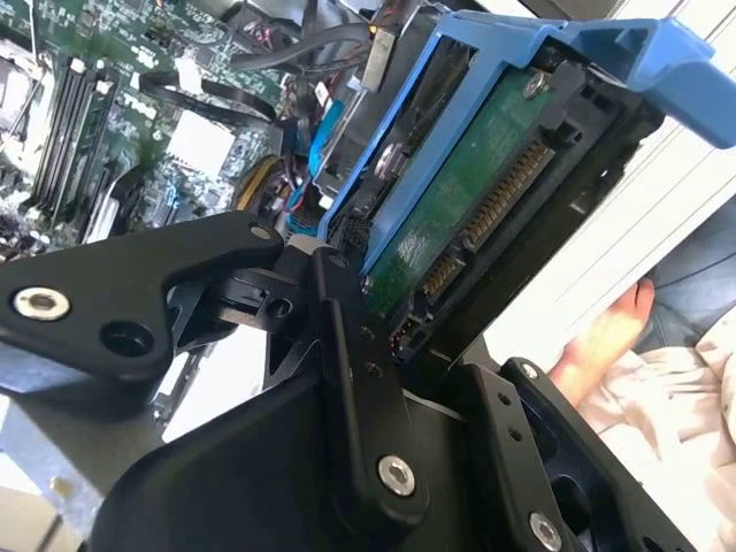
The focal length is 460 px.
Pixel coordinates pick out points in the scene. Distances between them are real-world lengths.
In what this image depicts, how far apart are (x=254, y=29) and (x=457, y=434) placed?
34.1 centimetres

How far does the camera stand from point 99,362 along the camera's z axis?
0.06 metres

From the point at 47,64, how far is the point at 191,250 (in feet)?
1.22

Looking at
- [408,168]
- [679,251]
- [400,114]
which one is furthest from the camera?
[679,251]

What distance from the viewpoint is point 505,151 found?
0.298ft

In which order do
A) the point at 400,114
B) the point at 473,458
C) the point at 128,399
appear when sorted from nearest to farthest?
the point at 128,399 < the point at 473,458 < the point at 400,114

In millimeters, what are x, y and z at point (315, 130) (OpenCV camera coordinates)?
(-34, -95, 299)

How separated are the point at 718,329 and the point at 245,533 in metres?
0.88

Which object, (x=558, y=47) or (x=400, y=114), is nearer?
(x=558, y=47)

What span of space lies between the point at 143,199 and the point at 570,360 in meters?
0.57

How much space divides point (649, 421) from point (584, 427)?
656 millimetres

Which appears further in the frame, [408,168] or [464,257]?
[408,168]

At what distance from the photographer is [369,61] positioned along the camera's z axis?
0.17 metres

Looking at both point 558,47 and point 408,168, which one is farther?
point 408,168

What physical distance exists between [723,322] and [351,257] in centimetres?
83.1

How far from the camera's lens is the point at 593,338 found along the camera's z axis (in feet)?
2.04

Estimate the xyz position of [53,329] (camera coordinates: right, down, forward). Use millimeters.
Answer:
(-42, 7, 60)

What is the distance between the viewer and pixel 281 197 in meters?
0.41

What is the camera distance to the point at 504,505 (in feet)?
0.23

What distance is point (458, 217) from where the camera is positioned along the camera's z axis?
0.323 ft

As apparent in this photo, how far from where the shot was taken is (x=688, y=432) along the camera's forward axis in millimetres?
648

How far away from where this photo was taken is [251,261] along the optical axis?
0.331 ft

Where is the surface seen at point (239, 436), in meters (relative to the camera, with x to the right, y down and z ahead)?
(-0.018, 0.023, 0.066)
